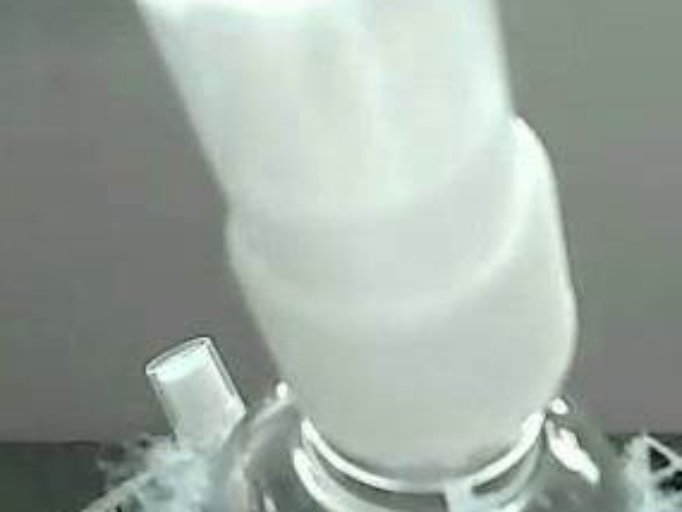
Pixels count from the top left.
How far off is the spot at [120, 417] from whoever took this picture? Answer in a sentence.
Answer: From the lens, the spot at [120, 417] is about 21.5 in away.
At what distance from the camera does the spot at [599, 87] appear? Answer in a sentence.
Answer: The range from the camera to the spot at [599, 87] is 17.1 in.
depth of the spot at [147, 266]
Answer in a sentence.
Answer: The spot at [147, 266] sits 20.2 in from the camera.
Depth reading at the spot at [1, 123]? Answer in a sentence.
Answer: The spot at [1, 123] sits 19.8 in from the camera.
The spot at [664, 393] is how far from the camera? Answer in a sentence.
Answer: The depth of the spot at [664, 393] is 18.6 in.
what is distance of the spot at [666, 360] to the camera
Answer in a sentence.
Answer: The spot at [666, 360] appears at a camera distance of 18.4 in.
Estimate the distance from the camera to the spot at [96, 477]. Answer in a sentence.
Answer: The z-distance from the camera to the spot at [96, 477] is 20.2 in.
Not the pixel distance, the real one: how far is the spot at [147, 266] from the spot at [96, 477]? Answer in a sentence.
Answer: In the real scene, the spot at [147, 266] and the spot at [96, 477] are separated by 4.1 in, point to point.
